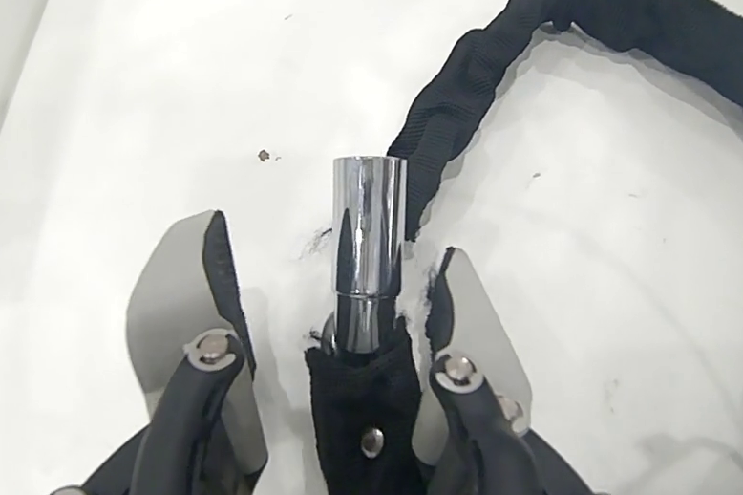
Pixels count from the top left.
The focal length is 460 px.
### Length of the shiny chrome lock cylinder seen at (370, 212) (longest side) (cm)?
4.6

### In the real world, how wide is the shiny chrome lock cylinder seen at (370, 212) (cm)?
1.5

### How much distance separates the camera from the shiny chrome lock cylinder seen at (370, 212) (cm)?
10.7

